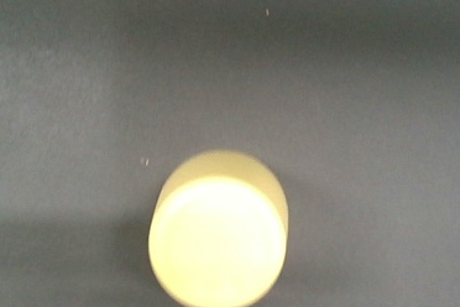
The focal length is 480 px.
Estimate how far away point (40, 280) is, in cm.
28.0
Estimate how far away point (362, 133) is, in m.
0.273
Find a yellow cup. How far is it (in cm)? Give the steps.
Position in the image: (217, 249)
Edges: (150, 226), (287, 237)
Size in pixels = √((287 - 150)² + (237 - 226)²) = 137 px
True size ≈ 5.6 cm
Distance from the camera = focal length · true size / size in pixels = 480 · 5.6 / 137 = 19.6 cm
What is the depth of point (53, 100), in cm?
27.0
